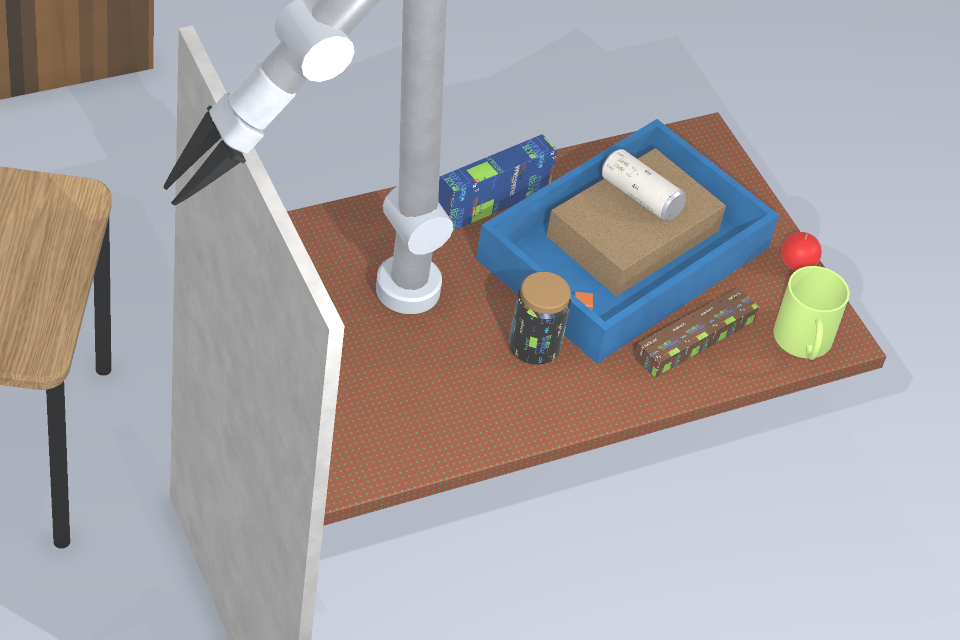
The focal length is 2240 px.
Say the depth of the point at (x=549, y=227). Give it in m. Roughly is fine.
Estimated at 3.4 m.
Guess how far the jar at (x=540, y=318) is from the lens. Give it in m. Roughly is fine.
I'd estimate 3.2 m.
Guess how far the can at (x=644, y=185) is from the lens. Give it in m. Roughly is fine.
The depth is 3.4 m.
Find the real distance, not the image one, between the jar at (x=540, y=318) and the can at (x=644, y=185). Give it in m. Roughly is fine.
That's roughly 0.3 m.
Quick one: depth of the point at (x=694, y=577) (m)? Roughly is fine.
Its depth is about 3.9 m.
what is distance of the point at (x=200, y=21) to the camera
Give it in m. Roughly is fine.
Looks like 4.6 m.
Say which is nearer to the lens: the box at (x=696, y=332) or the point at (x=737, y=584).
Closer: the box at (x=696, y=332)
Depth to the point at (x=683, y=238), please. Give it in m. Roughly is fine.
Close to 3.4 m.
